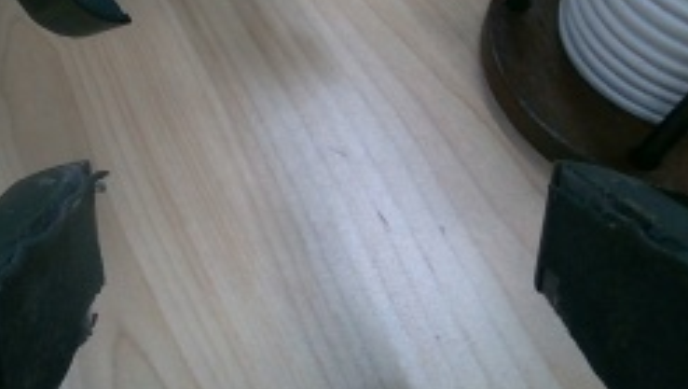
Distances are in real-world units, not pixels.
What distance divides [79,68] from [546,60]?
0.506 feet

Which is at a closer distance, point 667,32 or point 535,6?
point 667,32

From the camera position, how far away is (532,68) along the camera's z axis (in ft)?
0.641

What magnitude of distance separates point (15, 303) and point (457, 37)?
0.180 metres

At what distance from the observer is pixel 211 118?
194 millimetres

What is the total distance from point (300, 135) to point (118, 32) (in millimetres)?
79

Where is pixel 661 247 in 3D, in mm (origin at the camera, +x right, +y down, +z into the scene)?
(35, 6, 73)

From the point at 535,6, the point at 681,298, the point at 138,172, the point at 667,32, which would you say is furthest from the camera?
the point at 535,6

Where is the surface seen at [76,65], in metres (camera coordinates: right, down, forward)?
(-0.093, -0.045, 0.200)

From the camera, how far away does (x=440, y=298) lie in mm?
172

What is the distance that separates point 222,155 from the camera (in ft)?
0.616

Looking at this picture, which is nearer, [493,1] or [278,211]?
[278,211]

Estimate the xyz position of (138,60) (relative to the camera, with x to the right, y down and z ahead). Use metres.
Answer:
(-0.071, -0.047, 0.202)

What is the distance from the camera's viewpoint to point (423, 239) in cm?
17.9

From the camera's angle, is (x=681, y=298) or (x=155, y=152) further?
(x=155, y=152)

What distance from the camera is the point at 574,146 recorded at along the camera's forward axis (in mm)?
184

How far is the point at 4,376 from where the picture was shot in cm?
6.4

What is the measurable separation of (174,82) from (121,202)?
47mm

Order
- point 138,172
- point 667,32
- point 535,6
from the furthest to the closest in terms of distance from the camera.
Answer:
point 535,6 > point 138,172 > point 667,32

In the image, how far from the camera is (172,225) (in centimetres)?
17.6

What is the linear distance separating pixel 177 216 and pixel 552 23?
0.134 metres

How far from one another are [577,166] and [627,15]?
0.096 m

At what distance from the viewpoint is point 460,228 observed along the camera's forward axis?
0.182 m
